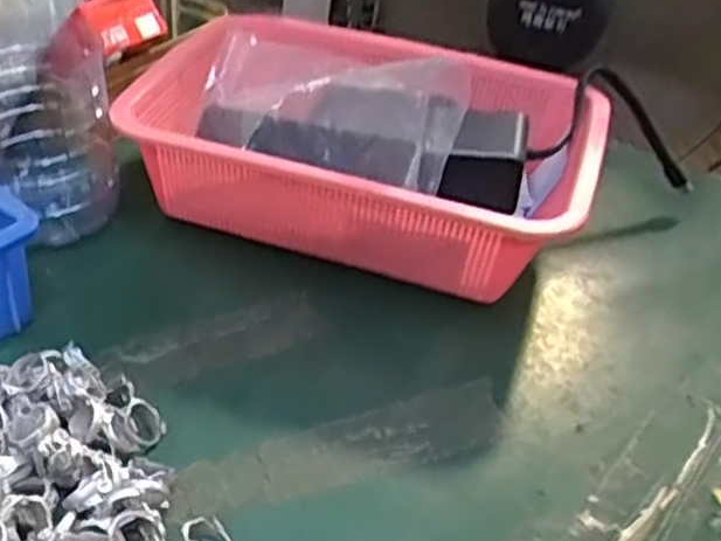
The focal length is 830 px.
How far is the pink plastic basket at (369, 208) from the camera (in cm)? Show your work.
Edges: (126, 88), (590, 211)
Real span ≈ 33.4 cm
Span in pixels = sqrt((590 - 126)^2 + (211 - 88)^2) = 480 px
Distance = focal length * real span / span in pixels = 830 * 33.4 / 480 = 57.8 cm
